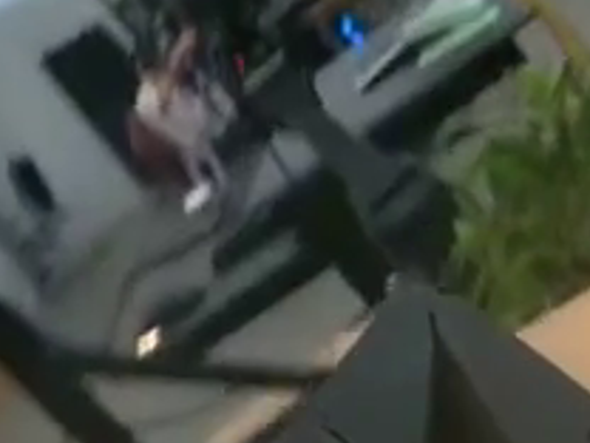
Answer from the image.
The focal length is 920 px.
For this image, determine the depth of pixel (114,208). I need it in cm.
572.8 cm
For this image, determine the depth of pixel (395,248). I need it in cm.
85.0 cm
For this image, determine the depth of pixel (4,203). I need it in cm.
568.5 cm
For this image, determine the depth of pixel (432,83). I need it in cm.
114.1 cm
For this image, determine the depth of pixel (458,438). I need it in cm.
8.7 cm
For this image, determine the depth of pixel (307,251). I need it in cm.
127.1 cm
